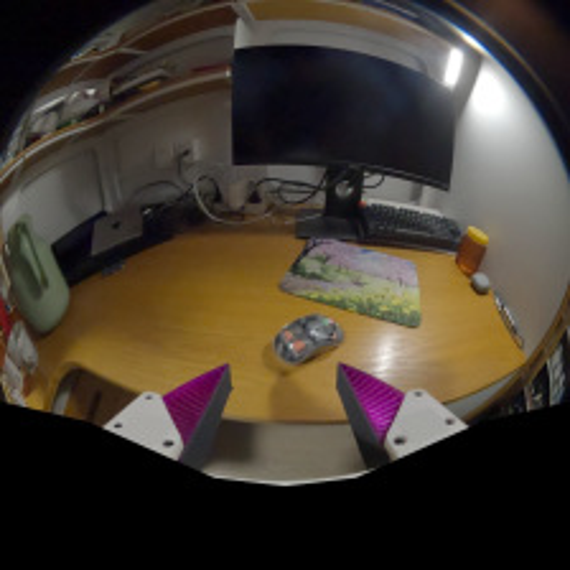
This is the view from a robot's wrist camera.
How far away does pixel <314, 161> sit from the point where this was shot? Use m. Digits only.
0.438
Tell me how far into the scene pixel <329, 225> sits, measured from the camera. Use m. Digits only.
0.586
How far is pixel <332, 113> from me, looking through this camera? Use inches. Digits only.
14.3
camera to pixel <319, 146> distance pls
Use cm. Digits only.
41.5
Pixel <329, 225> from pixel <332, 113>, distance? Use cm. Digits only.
30.4
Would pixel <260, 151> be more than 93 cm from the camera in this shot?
Nope.
